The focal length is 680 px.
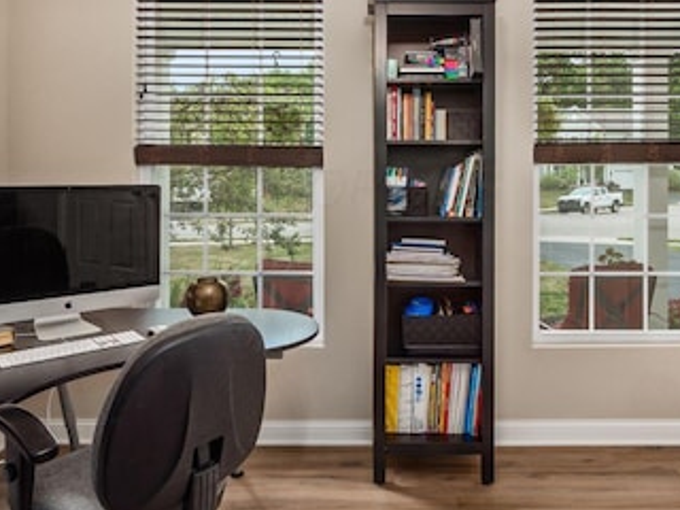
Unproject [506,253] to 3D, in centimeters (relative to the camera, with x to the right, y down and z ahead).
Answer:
(78, -1, 316)

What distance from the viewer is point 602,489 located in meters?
2.81

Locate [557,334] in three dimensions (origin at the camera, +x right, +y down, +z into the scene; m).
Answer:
(1.04, 0.37, 3.25)

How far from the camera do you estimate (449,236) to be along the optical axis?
316 cm

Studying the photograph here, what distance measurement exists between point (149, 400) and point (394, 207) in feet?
5.36

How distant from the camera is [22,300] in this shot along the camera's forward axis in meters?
2.34

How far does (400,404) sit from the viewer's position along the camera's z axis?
9.84 feet

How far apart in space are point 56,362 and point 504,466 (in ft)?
6.31

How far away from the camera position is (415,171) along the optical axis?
3093 mm

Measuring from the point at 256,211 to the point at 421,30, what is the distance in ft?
3.79

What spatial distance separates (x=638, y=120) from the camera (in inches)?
122

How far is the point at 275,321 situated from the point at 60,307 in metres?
0.78

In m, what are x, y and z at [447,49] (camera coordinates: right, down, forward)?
(0.47, -0.89, 2.83)

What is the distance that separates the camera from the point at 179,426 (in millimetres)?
1524

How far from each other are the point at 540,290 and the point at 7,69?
2.71 m

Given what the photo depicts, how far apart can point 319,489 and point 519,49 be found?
2108mm

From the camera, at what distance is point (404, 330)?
117 inches

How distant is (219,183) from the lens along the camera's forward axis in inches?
129
